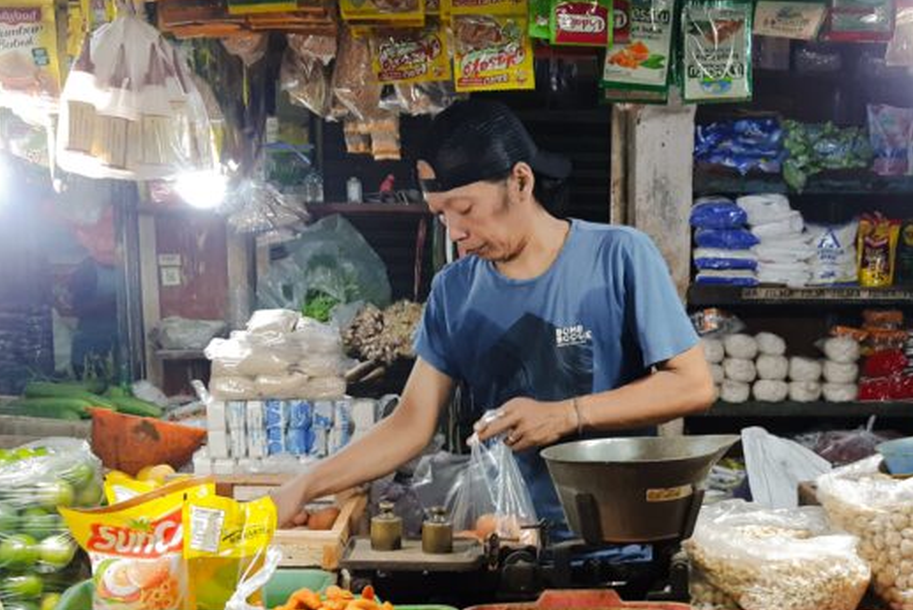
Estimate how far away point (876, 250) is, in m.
5.113
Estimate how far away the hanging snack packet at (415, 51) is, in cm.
427.0
